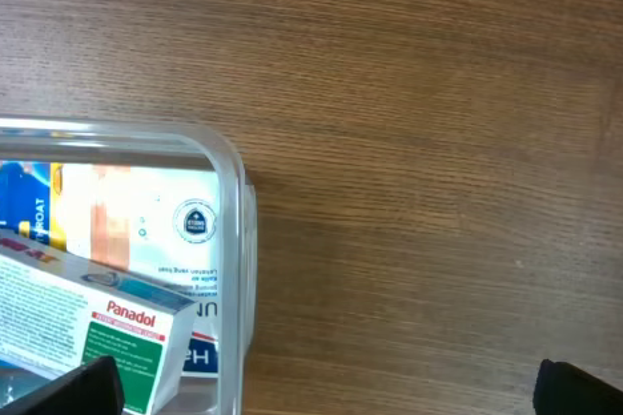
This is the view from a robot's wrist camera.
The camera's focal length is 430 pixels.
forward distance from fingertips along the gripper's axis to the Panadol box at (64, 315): 7.8 centimeters.
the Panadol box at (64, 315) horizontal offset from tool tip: Left by 11.9 centimeters.
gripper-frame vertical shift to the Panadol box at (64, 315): Down by 4.3 centimeters.
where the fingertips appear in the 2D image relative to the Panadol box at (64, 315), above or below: Below.
